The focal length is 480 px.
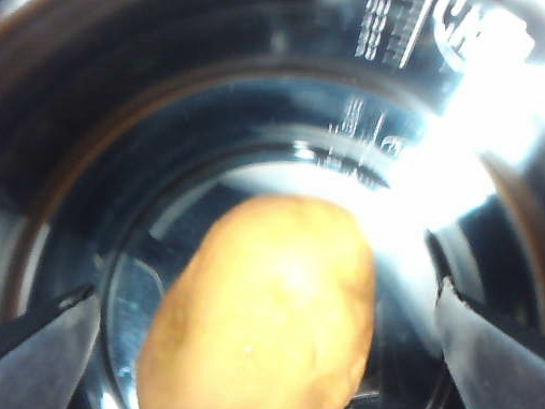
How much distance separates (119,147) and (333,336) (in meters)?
0.10

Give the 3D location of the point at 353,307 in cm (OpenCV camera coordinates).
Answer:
(2.0, 2.5, 11.9)

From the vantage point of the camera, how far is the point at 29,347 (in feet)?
0.31

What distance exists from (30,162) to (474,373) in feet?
0.45

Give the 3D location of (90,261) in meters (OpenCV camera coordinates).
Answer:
(-0.069, 0.022, 0.184)

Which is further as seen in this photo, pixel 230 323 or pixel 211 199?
pixel 211 199

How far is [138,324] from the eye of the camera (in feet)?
0.60

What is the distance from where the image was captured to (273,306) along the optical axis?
114 millimetres

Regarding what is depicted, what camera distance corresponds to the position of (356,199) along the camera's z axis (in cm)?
19.8

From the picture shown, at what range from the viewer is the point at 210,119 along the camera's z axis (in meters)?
0.18

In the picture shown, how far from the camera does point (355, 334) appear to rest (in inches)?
4.63

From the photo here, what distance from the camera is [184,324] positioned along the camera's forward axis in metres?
0.12

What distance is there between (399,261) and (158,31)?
12.0 cm

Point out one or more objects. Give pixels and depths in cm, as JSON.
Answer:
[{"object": "potato", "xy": [260, 323], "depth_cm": 11.3}]

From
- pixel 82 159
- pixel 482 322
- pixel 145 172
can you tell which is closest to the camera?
pixel 482 322

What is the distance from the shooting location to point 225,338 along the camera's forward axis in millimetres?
112

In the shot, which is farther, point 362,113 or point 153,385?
point 362,113

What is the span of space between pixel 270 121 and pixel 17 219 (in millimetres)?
96
